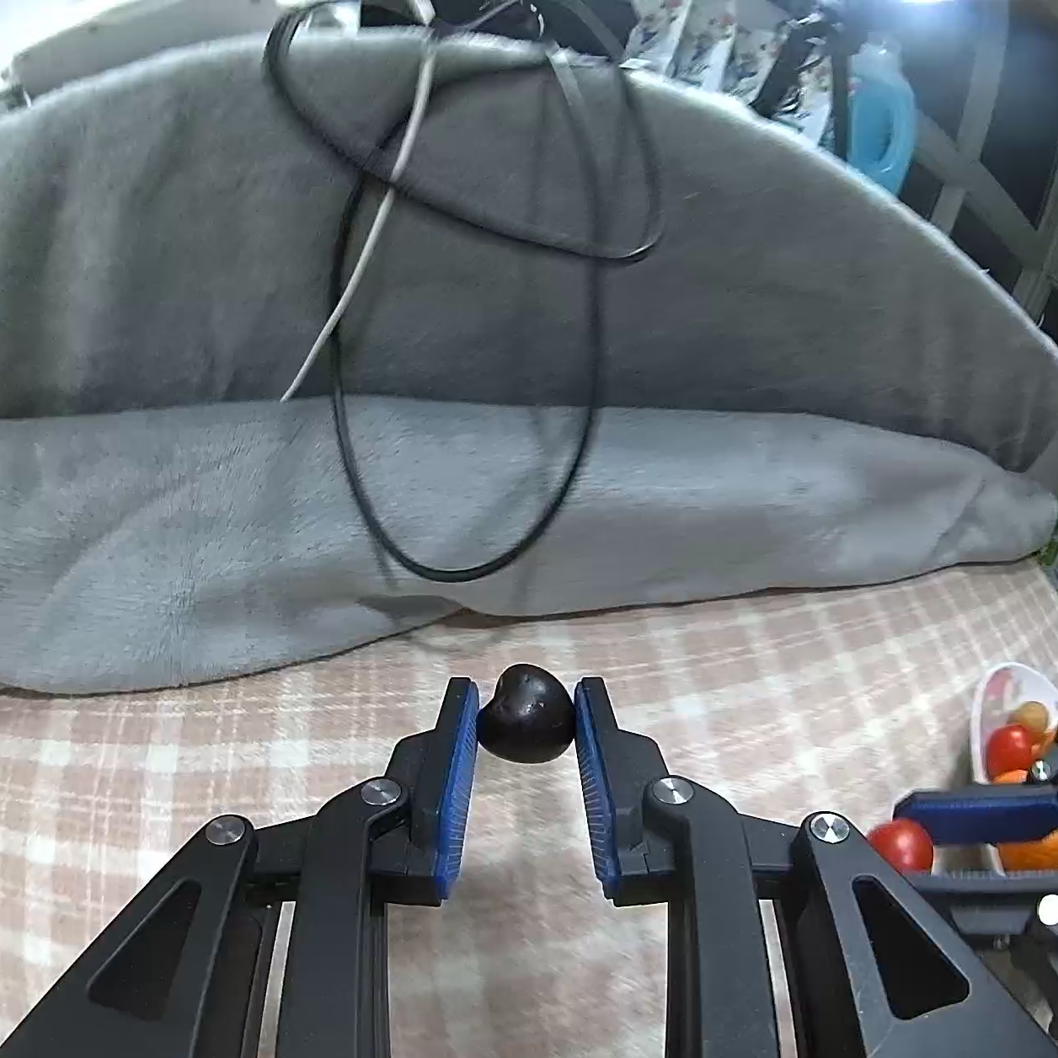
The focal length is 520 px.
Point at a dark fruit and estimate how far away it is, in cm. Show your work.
Position in the image: (525, 724)
Opposite edges: (506, 759), (554, 676)
Apparent size = sqrt((554 - 506)^2 + (759 - 676)^2) = 96 px
Physical size ≈ 2.3 cm
Distance from the camera = focal length * physical size / apparent size = 520 * 2.3 / 96 = 12.5 cm
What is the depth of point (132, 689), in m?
0.142
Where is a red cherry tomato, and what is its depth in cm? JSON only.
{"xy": [904, 841], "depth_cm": 9.7}
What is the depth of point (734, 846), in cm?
6.4
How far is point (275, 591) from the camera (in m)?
0.155
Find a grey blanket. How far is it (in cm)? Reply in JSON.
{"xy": [183, 511], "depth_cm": 14.4}
